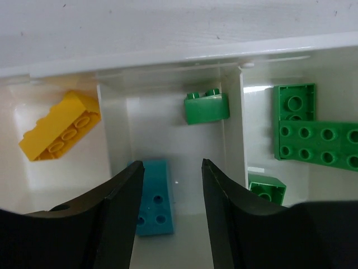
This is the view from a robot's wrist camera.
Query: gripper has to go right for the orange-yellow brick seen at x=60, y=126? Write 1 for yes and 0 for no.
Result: 0
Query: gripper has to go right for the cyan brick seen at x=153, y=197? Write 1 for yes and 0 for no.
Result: 0
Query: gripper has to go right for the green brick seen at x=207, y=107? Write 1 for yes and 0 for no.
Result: 1
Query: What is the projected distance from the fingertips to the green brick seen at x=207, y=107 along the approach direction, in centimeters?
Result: 4.3cm
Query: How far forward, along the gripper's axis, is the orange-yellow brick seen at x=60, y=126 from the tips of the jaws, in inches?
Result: 1.3in
